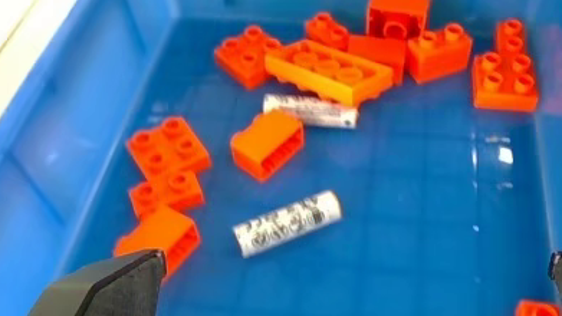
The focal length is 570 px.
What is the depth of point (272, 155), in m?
0.263
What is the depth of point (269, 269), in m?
0.236
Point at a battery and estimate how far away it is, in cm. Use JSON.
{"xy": [314, 213], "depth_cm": 23.7}
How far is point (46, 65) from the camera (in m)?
0.226
